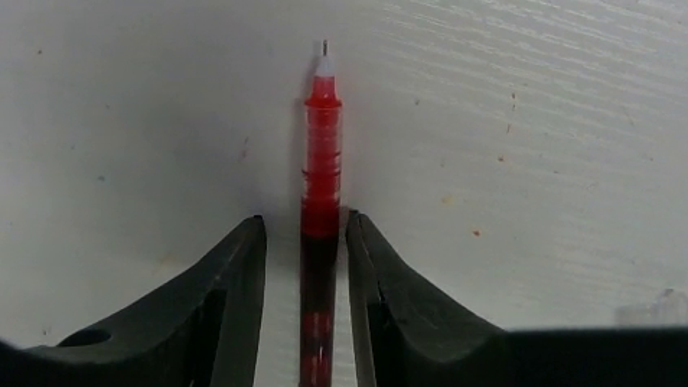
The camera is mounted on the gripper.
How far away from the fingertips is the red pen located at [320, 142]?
About 2.4 centimeters.
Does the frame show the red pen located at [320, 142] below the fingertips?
No.
